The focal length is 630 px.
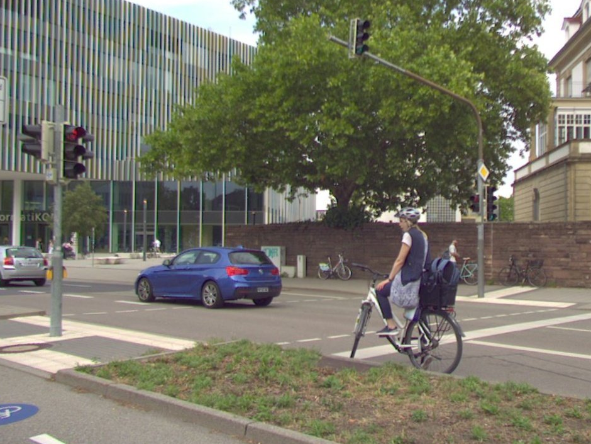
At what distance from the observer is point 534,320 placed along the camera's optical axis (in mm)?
12809

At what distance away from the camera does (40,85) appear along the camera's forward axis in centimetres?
6536

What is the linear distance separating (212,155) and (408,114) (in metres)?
7.71

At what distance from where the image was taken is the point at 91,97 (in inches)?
2741

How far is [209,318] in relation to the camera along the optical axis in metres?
12.4

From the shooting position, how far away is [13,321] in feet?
39.3

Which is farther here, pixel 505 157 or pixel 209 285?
pixel 505 157

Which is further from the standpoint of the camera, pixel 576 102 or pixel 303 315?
pixel 576 102

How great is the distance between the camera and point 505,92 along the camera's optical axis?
23.8 m

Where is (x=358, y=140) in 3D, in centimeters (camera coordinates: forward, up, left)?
(2233, 281, -230)

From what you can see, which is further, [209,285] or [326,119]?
[326,119]

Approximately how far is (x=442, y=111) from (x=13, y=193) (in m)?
62.8

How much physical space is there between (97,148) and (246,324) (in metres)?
62.8

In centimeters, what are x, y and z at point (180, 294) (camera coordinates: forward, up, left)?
(1532, -169, 271)

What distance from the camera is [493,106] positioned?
79.6 ft

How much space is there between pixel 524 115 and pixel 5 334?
2217cm

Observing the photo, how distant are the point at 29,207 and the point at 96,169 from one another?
1018 centimetres

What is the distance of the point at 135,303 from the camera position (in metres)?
16.6

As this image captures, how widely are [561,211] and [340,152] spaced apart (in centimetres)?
1788

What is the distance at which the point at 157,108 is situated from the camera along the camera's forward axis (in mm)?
75646

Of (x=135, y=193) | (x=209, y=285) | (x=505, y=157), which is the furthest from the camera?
(x=135, y=193)

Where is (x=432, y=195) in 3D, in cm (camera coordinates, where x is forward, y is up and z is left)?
(2658, 111, -594)

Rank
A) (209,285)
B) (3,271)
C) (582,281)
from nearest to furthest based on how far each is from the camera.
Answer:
(209,285) < (582,281) < (3,271)
